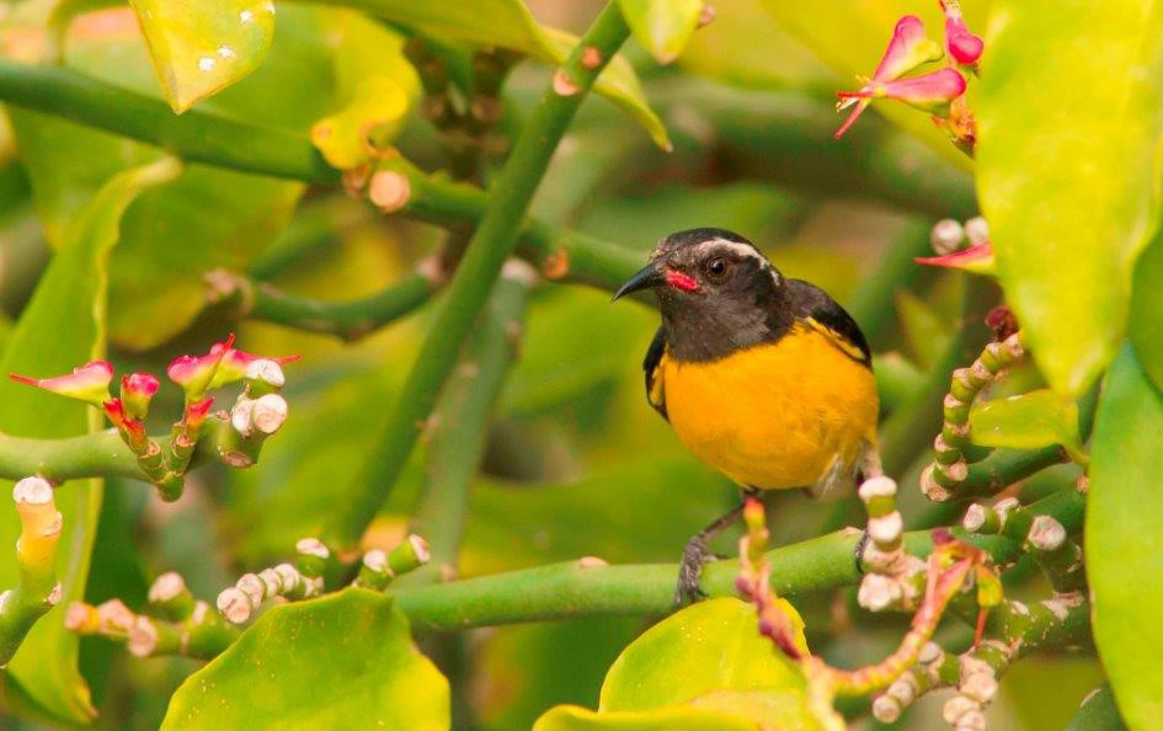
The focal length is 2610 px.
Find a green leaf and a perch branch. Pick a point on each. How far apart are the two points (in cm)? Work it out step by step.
Green leaf: at (319, 672), depth ≈ 48.6 cm
Perch branch: at (657, 579), depth ≈ 50.3 cm
Difference across the image ≈ 6.5 cm
Depth difference = 50.3 - 48.6 = 1.7 cm
Distance = √(difference across the image² + depth difference²) = √(6.5² + 1.7²) = 6.7 cm
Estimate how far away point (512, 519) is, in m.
0.705
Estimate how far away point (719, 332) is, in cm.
70.8
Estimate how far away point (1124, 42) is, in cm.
41.6
